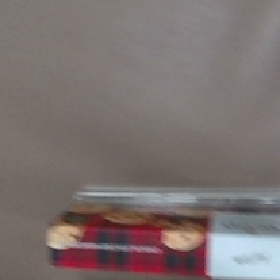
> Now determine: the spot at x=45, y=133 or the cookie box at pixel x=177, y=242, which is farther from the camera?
The spot at x=45, y=133.
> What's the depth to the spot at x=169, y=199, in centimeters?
About 56.4 cm.
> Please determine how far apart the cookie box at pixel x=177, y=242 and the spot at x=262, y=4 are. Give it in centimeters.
About 26.5 cm.
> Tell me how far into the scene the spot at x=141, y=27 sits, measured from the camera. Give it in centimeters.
About 56.4 cm.
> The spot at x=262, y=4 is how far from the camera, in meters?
About 0.540 m.
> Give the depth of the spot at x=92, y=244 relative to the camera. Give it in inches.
About 18.7 in.
